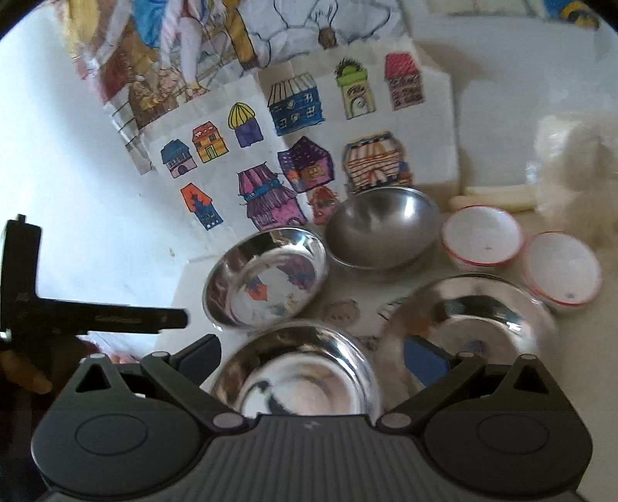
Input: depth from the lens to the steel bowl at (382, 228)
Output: About 31.1 centimeters.
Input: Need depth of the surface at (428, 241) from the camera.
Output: The camera is 25.6 centimeters from the surface at (428, 241).
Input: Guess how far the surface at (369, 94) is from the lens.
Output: Maybe 25.2 centimeters.
